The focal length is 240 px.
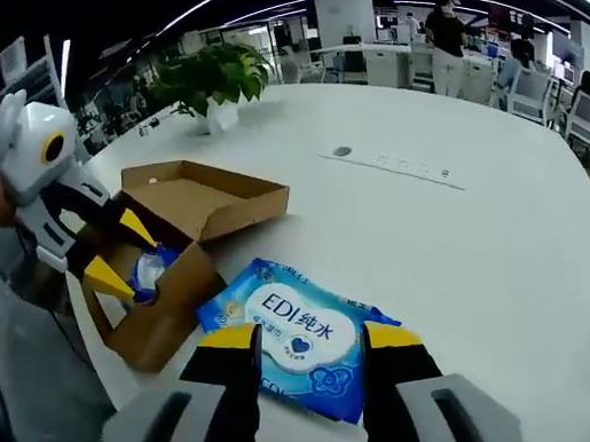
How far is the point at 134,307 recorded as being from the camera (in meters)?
0.18

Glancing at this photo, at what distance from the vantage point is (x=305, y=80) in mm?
2552

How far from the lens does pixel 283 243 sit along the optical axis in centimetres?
33.0

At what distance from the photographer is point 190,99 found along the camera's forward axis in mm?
593

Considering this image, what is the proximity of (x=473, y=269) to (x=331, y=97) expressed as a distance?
74.8 centimetres

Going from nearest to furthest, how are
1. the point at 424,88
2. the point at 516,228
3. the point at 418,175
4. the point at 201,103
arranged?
1. the point at 516,228
2. the point at 418,175
3. the point at 201,103
4. the point at 424,88

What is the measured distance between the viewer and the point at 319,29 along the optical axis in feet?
13.49

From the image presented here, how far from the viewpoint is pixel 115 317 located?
0.21 meters

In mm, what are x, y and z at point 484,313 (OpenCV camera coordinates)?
(208, 104, 193)

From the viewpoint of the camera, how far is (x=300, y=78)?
254.3cm

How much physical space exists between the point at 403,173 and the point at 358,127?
0.735ft

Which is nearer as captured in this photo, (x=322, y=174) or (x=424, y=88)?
(x=322, y=174)

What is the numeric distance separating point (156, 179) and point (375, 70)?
3.00 m

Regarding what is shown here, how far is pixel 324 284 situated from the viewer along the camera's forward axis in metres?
0.27

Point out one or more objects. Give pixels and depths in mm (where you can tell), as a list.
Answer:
- box [171, 314]: 221 mm
- pack [284, 315]: 212 mm
- potted plant [212, 76]: 568 mm
- grey cable strip [395, 163]

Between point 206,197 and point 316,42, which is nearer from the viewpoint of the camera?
point 206,197

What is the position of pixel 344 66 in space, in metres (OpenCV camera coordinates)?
(0.916, -3.004, 3.941)

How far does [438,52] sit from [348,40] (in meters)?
3.17
